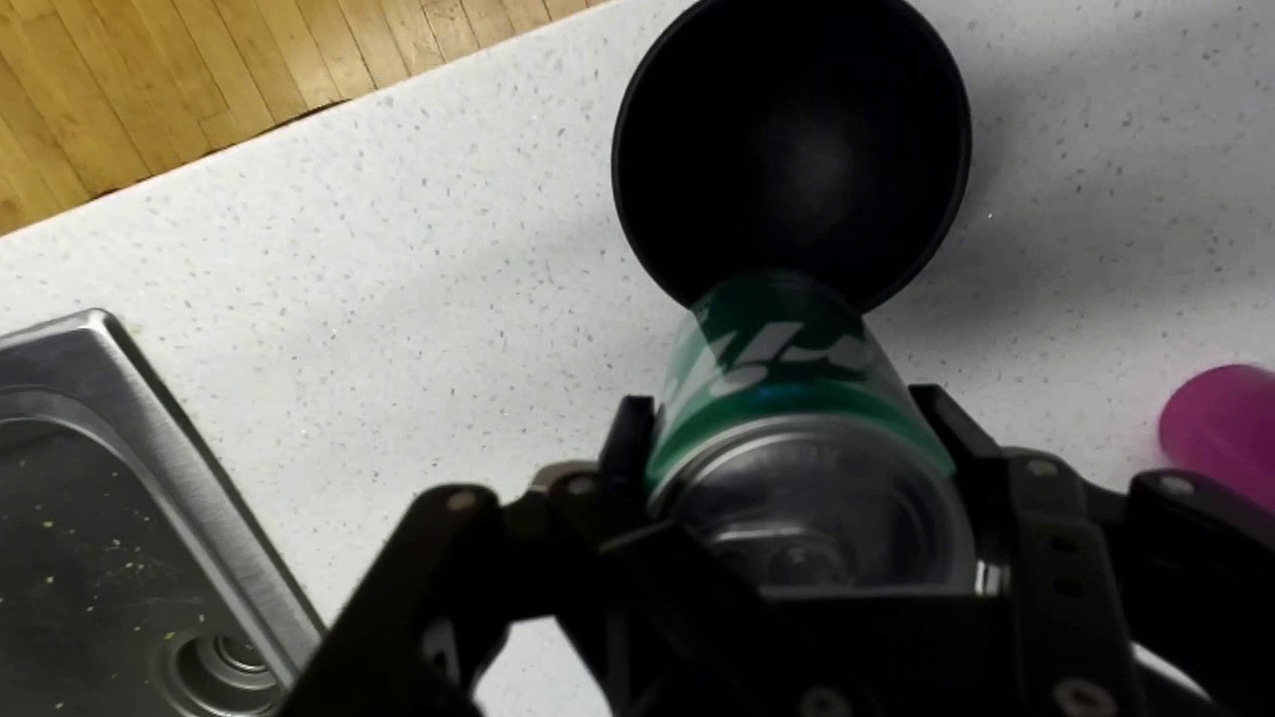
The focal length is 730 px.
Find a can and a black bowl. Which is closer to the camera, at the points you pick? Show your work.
Can: pixel (799, 466), depth ~ 12.6 cm
Black bowl: pixel (790, 150), depth ~ 29.9 cm
Comparison: 12.6 < 29.9
Closer: can
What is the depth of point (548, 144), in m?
0.308
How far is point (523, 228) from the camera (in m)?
0.322
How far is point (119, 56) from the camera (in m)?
1.132
